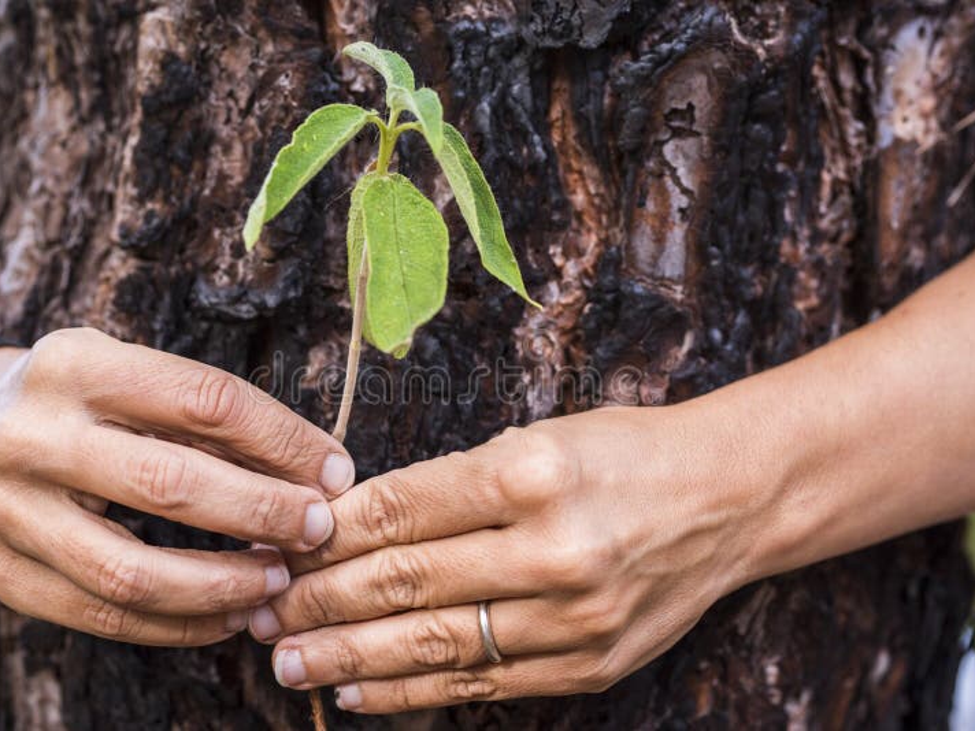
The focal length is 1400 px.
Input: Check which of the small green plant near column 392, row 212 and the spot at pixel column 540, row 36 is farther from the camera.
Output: the spot at pixel column 540, row 36
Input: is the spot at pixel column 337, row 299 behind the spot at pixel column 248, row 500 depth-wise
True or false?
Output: true
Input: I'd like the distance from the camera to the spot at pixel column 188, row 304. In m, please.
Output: about 0.61 metres
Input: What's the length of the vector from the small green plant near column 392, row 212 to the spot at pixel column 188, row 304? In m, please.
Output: about 0.17 metres
